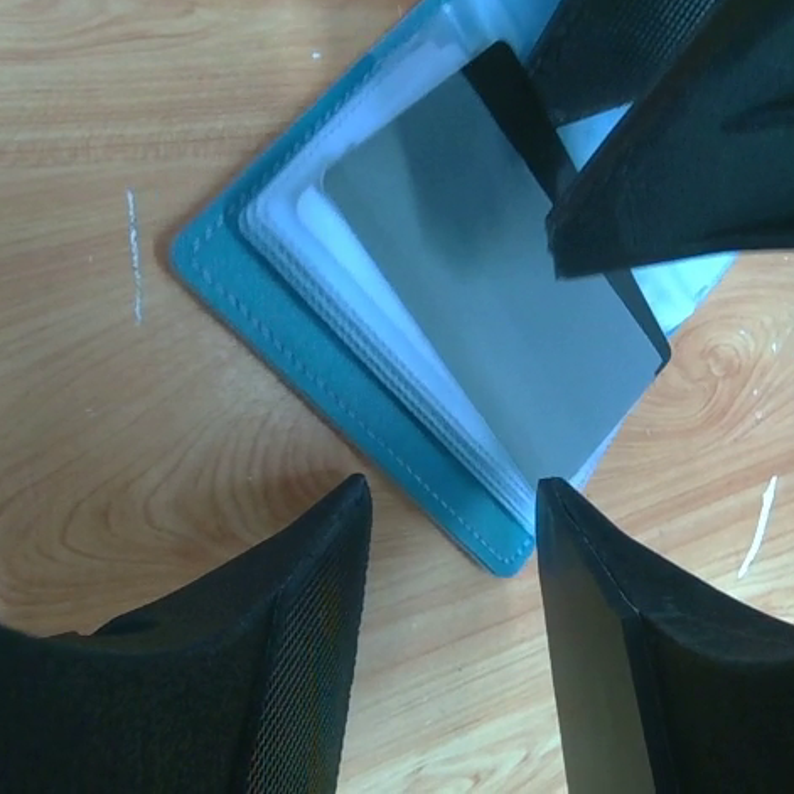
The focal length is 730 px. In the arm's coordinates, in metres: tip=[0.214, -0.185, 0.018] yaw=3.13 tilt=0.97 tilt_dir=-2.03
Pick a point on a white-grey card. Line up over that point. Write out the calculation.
White-grey card: pixel (545, 348)
Spot straight below the gripper: (431, 483)
Error right in the image ≈ 0.024 m
Error up in the image ≈ 0.029 m
Image right, in the arm's axes = (cos(yaw), sin(yaw)) = (cos(3.13), sin(3.13)) = (-1.000, 0.012)
Image up, in the arm's axes = (-sin(yaw), cos(yaw)) = (-0.012, -1.000)
Move = error right · image right + error up · image up = 0.024 · (-1.000, 0.012) + 0.029 · (-0.012, -1.000) = (-0.024, -0.029) m
New position = tip + move = (0.214, -0.185) + (-0.024, -0.029) = (0.190, -0.214) m
Distance to move = √((-0.024)² + (-0.029)²) = 0.038 m
Lined up already (within 0.02 m)? 0.038 ≥ 0.02, so no
